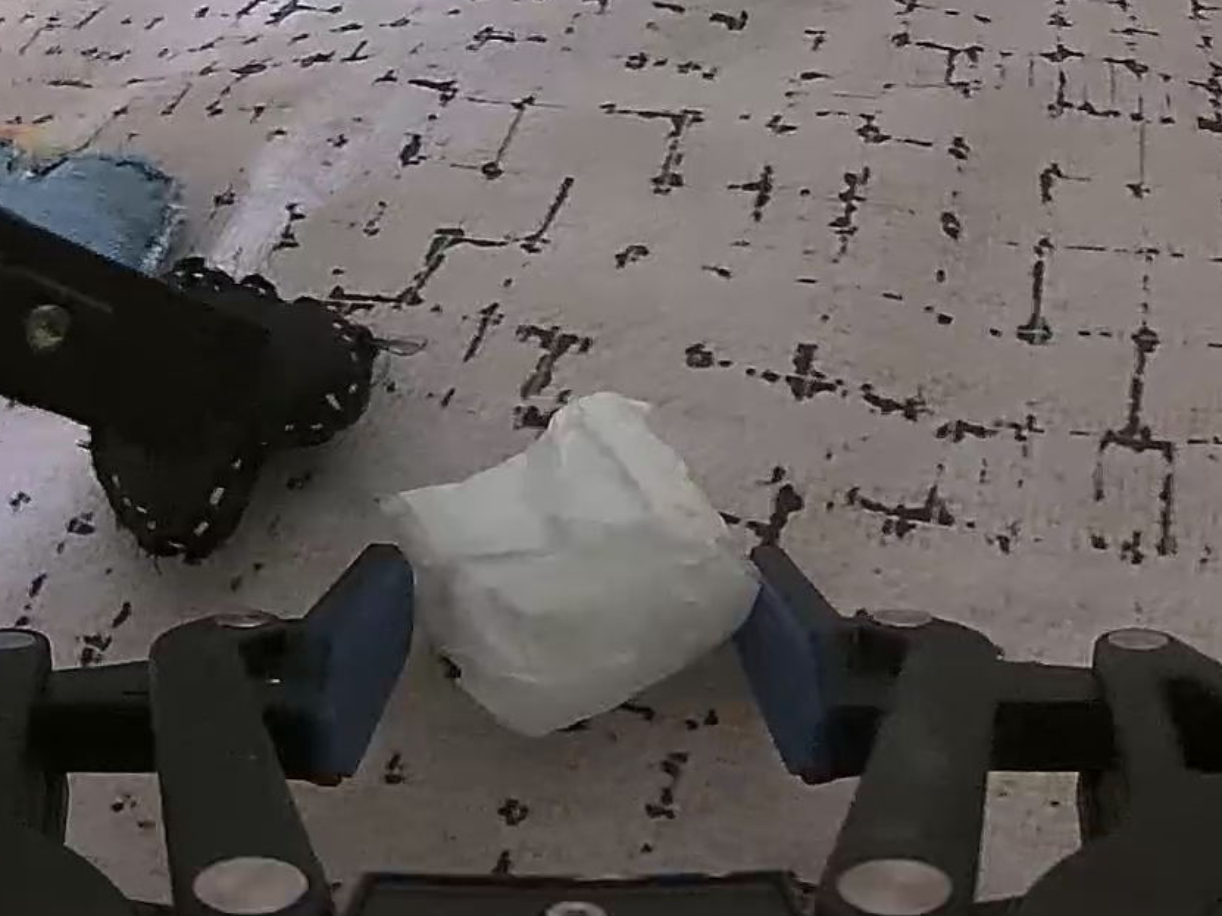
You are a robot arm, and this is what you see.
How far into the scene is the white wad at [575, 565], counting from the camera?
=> 0.126 m
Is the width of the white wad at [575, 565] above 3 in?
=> no
